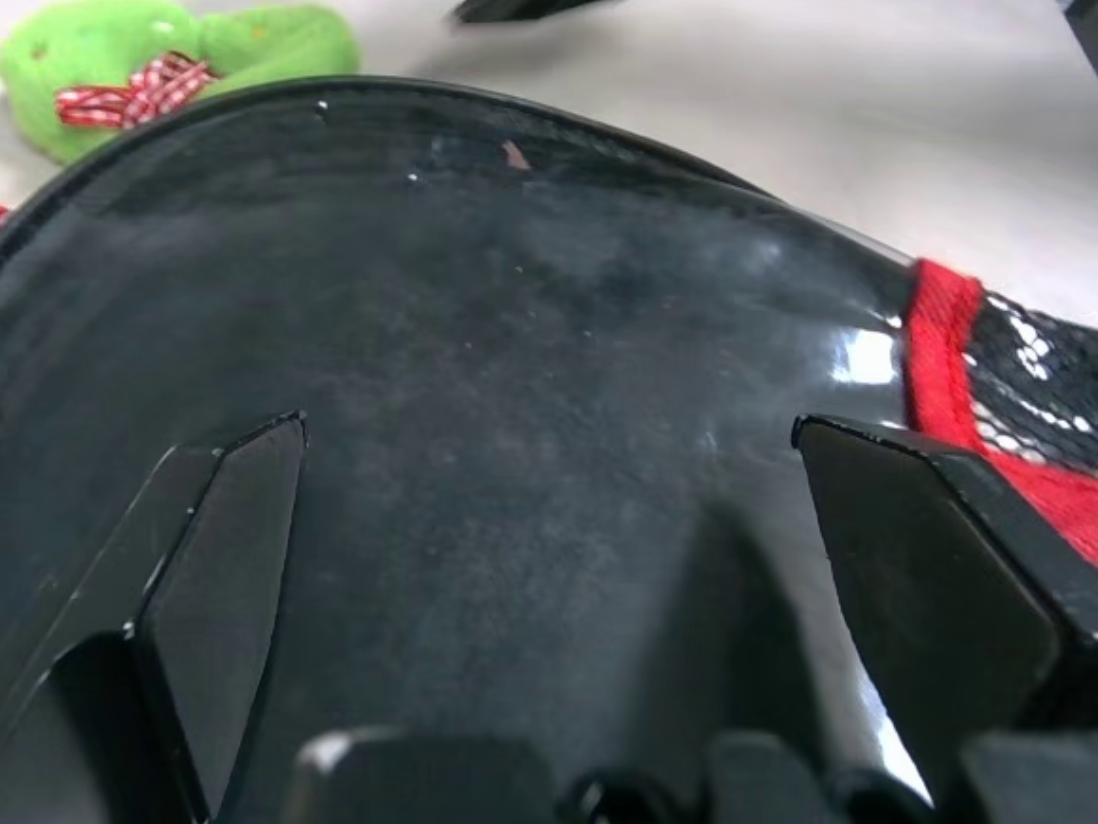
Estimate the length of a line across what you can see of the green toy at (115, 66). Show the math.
Real size ≈ 7.9 cm
Opposite edges: (9, 100), (307, 5)
Apparent size = √((307 - 9)² + (100 - 5)²) = 313 px
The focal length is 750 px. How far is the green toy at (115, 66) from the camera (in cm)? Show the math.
Depth = focal length · real size / apparent size = 750 · 7.9 / 313 = 18.9 cm
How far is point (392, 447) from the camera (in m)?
0.115
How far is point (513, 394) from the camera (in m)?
0.123
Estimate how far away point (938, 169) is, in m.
0.217
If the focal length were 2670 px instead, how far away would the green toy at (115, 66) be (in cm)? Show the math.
Depth = focal length · real size / apparent size = 2670 · 7.9 / 313 = 67.4 cm
